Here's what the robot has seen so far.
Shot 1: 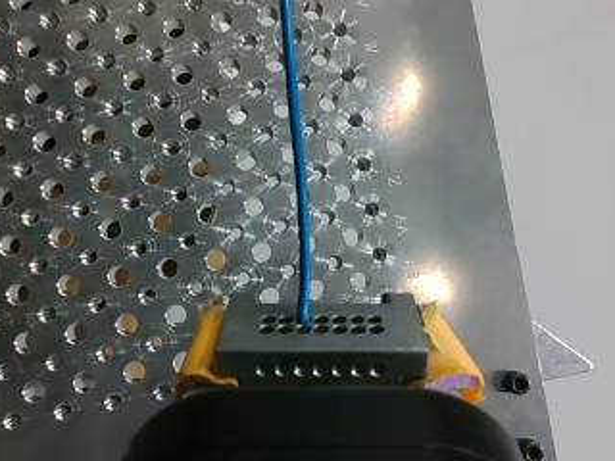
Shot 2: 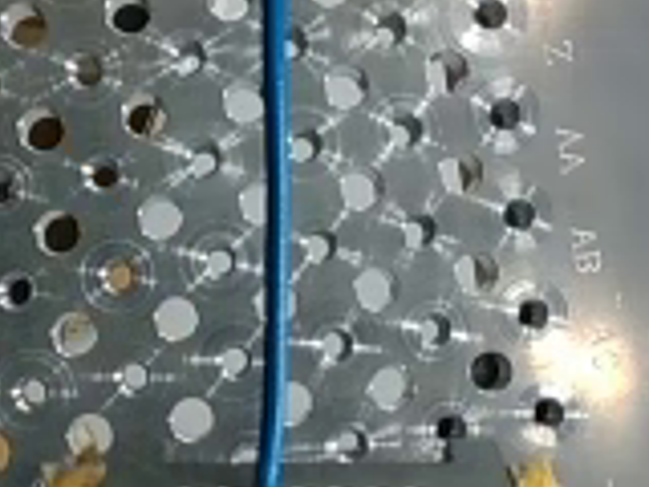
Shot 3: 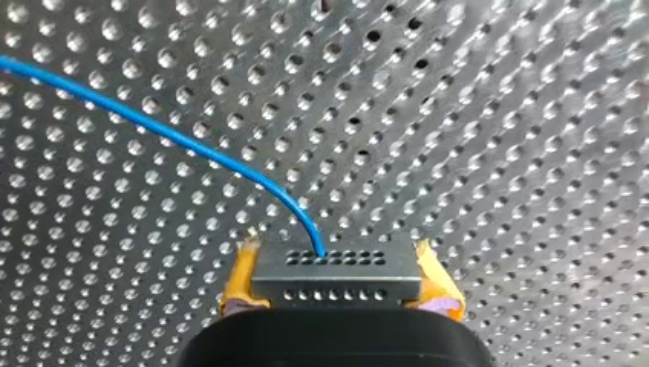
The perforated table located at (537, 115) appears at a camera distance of 24.0 centimeters.
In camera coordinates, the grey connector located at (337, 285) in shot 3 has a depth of 11.2 centimeters.
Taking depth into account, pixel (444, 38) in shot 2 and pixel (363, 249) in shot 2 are 4.5 centimeters apart.
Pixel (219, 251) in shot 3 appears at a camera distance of 29.8 centimeters.
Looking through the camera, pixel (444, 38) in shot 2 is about 24.6 centimeters away.
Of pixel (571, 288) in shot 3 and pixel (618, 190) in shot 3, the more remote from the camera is pixel (571, 288) in shot 3.
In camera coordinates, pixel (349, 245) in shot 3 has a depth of 12.5 centimeters.
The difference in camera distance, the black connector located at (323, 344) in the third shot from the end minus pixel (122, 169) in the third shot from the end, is -13.5 centimeters.
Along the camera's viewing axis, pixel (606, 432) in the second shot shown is 24.5 centimeters out.
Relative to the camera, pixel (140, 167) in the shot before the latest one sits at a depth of 23.8 centimeters.
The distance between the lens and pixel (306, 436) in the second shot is 23.8 centimeters.
